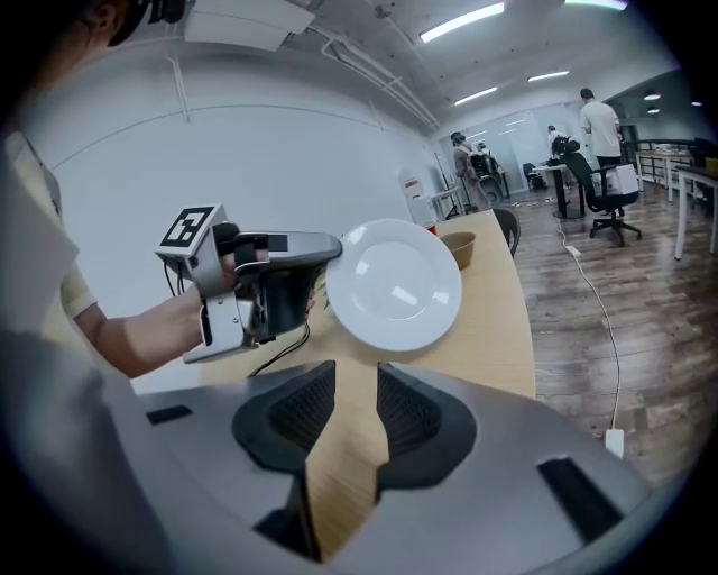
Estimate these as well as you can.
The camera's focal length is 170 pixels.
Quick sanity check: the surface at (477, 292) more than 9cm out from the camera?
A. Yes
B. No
A
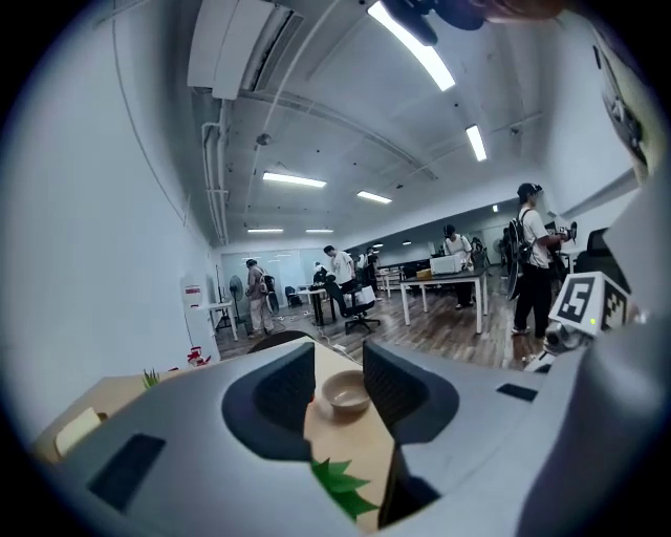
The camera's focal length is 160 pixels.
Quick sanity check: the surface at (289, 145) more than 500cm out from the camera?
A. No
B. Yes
A
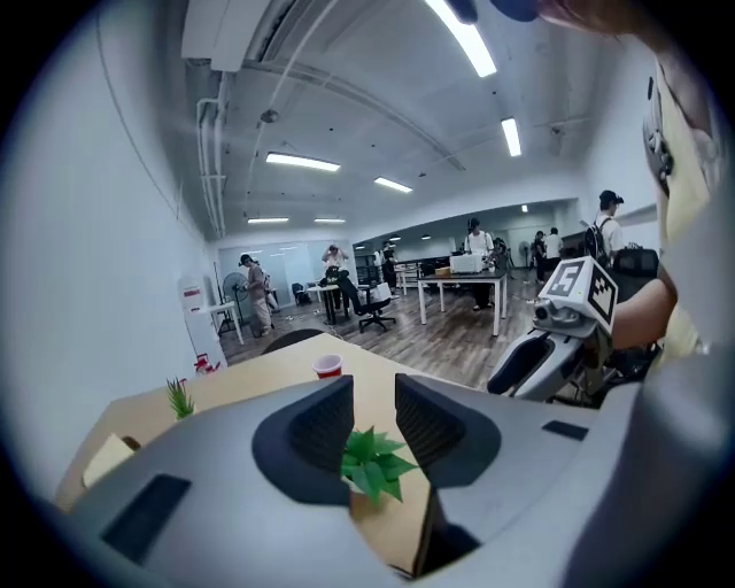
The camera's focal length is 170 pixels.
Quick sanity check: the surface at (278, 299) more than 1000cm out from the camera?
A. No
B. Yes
A
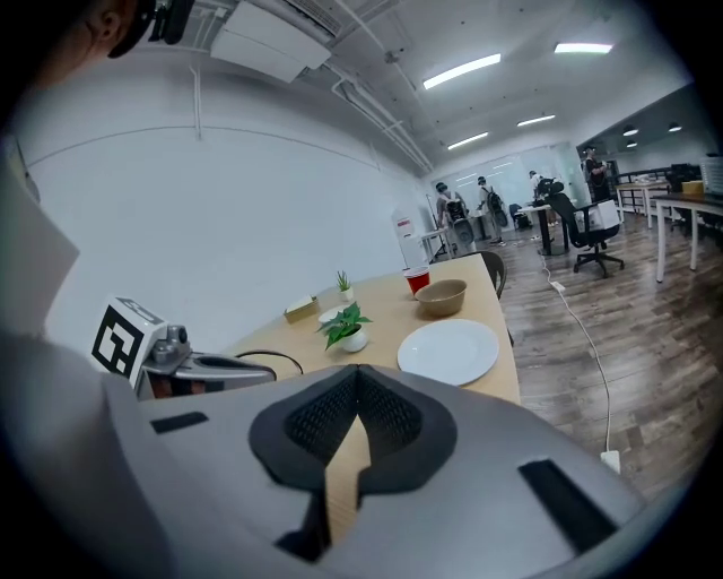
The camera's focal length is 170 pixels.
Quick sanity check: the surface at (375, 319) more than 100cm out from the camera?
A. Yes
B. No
B
